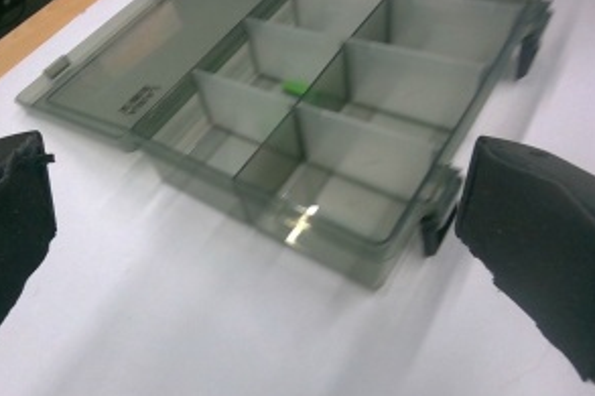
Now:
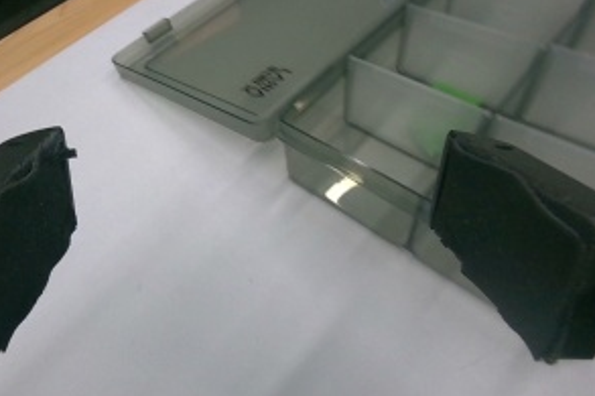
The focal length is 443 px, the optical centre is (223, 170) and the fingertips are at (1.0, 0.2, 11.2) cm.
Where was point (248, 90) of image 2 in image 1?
[124, 110]
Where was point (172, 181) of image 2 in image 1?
[67, 197]
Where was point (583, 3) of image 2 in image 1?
[382, 0]
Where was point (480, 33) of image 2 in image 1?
[303, 36]
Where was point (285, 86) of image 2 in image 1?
[154, 102]
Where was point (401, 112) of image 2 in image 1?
[245, 112]
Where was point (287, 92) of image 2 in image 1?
[147, 108]
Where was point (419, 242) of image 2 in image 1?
[261, 218]
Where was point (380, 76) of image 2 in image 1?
[218, 84]
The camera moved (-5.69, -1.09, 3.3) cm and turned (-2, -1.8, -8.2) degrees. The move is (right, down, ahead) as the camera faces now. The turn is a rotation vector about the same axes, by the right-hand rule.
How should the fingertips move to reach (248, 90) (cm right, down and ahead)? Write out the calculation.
Same point in image 1: (124, 110)
Lens distortion: small
With the camera's turn undone = (124, 110) rotated by (2, 1.8, 8.2) degrees = (149, 82)
Parallax in x = 149 - 248 = -99 px
Pixels from centre = 149 - 223 = -74 px
Depth = (focal length · move right - pixels from centre · move ahead) / parallax = (443 · (-5.69) - (-74) · 3.3) / (-99) = (-2520.67 - (-244.2)) / (-99) = -2276.47 / (-99) = 23.0 cm
Right of the camera = (x - centre x) · depth / focal length = (248 - 223) · 23.0 / 443 = 1.3 cm
Down from the camera = (y - centre y) · depth / focal length = (90 - 170) · 23.0 / 443 = -4.2 cm
From the fingertips = (right, down, depth) - fingertips = (1.3, -4.2, 23.0) - (1.0, 0.2, 11.2) = (0.3, -4.4, 11.8) cm
Between the fingers? no
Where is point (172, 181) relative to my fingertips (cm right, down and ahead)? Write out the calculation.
Same point in image 1: (67, 197)
Lens distortion: small
With the camera's turn undone = (67, 197) rotated by (2, 1.8, 8.2) degrees = (81, 160)
Parallax in x = 81 - 172 = -91 px
Pixels from centre = 81 - 223 = -142 px
Depth = (focal length · move right - pixels from centre · move ahead) / parallax = (443 · (-5.69) - (-142) · 3.3) / (-91) = (-2520.67 - (-468.6)) / (-91) = -2052.07 / (-91) = 22.6 cm
Right of the camera = (x - centre x) · depth / focal length = (172 - 223) · 22.6 / 443 = -2.6 cm
Down from the camera = (y - centre y) · depth / focal length = (181 - 170) · 22.6 / 443 = 0.6 cm
From the fingertips = (right, down, depth) - fingertips = (-2.6, 0.6, 22.6) - (1.0, 0.2, 11.2) = (-3.6, 0.4, 11.4) cm
Between the fingers? no
